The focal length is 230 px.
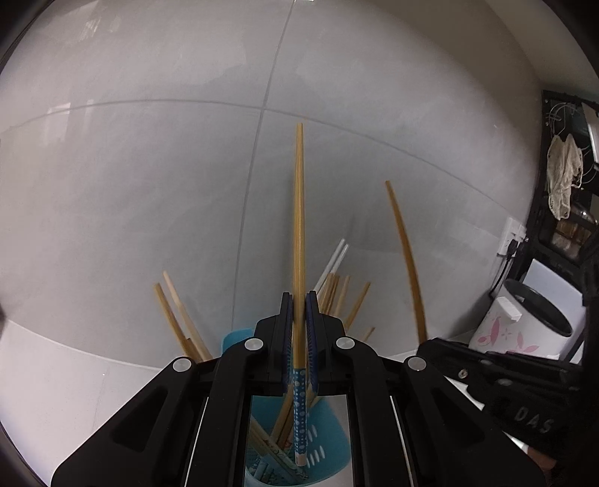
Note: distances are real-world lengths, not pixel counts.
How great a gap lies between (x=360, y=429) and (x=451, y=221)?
326mm

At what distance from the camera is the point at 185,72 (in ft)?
0.448

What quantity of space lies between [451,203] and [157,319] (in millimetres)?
409

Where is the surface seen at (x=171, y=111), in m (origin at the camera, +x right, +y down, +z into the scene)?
(-0.106, -0.114, 0.149)

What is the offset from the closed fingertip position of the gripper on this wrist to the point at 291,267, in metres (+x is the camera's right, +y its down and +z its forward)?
(-0.006, -0.013, 0.110)

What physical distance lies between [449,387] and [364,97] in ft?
0.764

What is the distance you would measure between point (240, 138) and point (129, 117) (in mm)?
108

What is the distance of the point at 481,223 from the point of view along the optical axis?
0.306 m

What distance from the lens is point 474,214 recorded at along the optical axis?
290 millimetres

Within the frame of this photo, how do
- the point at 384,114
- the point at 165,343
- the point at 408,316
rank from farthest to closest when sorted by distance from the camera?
the point at 408,316
the point at 165,343
the point at 384,114

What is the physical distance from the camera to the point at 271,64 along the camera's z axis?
153mm

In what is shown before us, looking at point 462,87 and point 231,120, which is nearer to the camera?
point 231,120

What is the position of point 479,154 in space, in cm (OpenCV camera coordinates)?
(27.8, -14.1, 24.7)

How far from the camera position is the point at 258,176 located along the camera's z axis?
0.194 metres

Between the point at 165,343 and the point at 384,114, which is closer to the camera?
the point at 384,114

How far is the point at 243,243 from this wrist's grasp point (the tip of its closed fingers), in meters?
0.106

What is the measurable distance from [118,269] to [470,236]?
497mm

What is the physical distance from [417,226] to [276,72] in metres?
0.238

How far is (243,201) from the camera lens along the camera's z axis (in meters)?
0.200

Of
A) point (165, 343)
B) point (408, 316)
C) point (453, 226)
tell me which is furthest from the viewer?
point (408, 316)

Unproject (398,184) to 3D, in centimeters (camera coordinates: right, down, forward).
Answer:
(11.2, -7.0, 23.2)

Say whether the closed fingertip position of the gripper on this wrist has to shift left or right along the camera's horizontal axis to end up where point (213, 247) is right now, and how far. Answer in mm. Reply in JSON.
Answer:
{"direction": "left", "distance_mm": 79}

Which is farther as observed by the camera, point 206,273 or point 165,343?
point 165,343

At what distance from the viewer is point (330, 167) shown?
0.207 metres

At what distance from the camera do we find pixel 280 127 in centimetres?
18.0

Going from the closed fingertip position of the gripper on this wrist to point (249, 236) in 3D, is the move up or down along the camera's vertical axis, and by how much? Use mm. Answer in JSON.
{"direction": "up", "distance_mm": 44}

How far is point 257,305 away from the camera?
0.821ft
